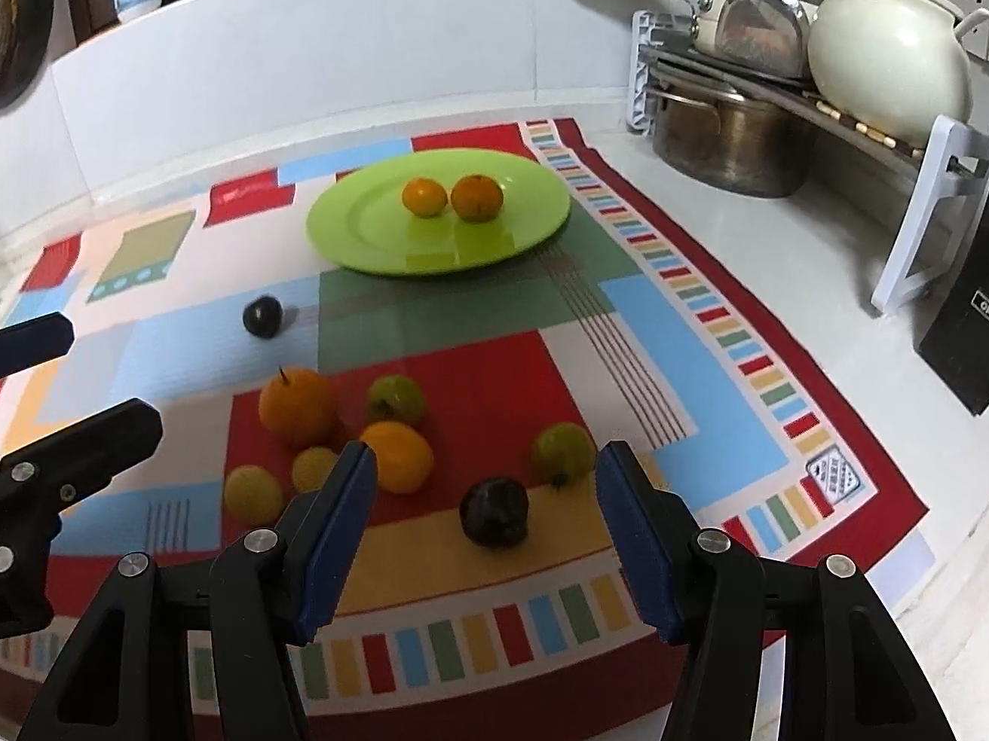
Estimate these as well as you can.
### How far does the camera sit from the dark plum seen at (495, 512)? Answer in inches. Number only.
6.6

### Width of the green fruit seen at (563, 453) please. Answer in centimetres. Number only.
2.8

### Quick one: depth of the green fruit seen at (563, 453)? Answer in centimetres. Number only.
19.0

